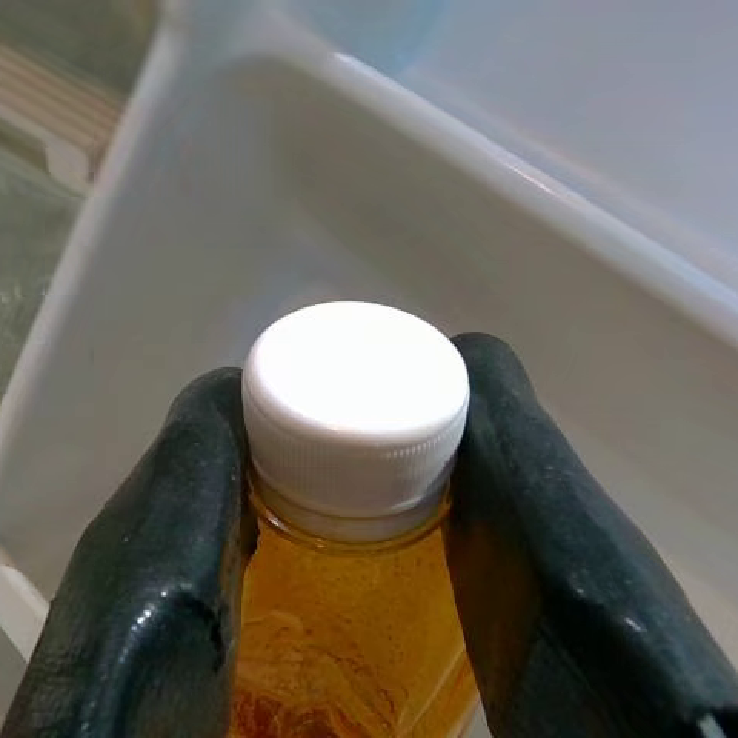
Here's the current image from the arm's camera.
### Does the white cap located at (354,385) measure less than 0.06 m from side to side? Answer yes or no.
Yes

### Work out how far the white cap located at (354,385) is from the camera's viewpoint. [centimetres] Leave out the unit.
7.3

